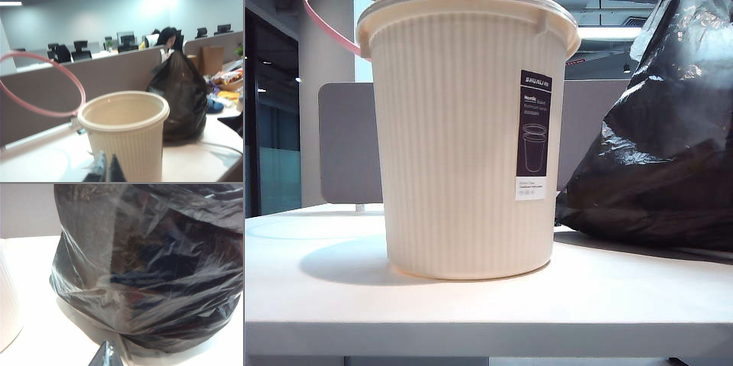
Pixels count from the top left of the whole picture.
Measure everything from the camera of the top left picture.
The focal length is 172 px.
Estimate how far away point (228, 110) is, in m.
0.930
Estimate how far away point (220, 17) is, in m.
4.578
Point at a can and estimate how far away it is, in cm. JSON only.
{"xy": [131, 148], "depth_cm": 39.4}
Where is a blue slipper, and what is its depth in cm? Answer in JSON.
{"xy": [214, 106], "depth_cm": 91.9}
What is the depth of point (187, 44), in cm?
140.4
